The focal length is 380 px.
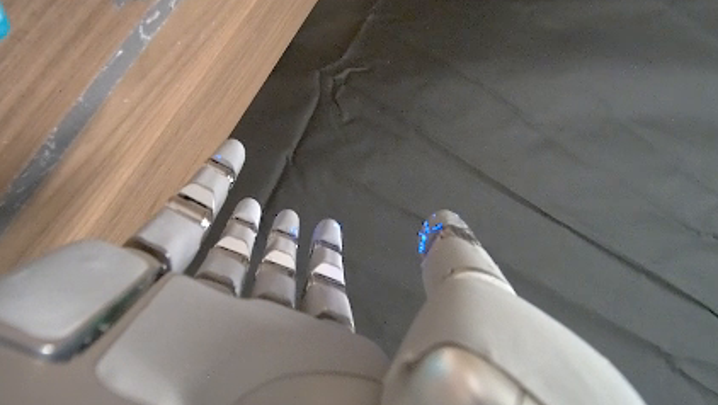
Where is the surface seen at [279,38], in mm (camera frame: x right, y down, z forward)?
(-100, -186, 460)

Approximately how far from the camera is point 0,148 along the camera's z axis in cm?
13.9

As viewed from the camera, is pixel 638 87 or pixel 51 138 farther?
pixel 638 87

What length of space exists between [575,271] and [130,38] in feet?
1.880

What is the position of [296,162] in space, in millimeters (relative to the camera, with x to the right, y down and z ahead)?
(-82, -46, 475)

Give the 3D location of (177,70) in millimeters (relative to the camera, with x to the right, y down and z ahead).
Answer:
(-130, -87, 254)

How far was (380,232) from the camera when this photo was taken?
487 millimetres

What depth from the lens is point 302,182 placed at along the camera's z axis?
470 mm

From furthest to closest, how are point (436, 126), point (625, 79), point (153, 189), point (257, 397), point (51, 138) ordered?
point (625, 79) → point (436, 126) → point (153, 189) → point (51, 138) → point (257, 397)

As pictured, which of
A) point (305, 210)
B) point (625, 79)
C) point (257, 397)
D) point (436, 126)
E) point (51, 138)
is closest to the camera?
point (257, 397)

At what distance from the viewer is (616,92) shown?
0.638 m

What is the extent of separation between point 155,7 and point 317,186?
296 mm

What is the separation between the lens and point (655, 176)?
24.65 inches

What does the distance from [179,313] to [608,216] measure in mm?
641

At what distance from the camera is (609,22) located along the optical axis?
664mm

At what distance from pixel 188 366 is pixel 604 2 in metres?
0.798

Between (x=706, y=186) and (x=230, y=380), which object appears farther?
(x=706, y=186)

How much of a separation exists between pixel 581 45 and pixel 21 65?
27.77 inches

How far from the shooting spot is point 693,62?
690 mm

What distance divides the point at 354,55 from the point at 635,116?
42.9cm

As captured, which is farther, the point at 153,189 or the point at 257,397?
the point at 153,189

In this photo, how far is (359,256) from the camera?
0.474 meters

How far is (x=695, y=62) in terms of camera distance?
69.1 centimetres
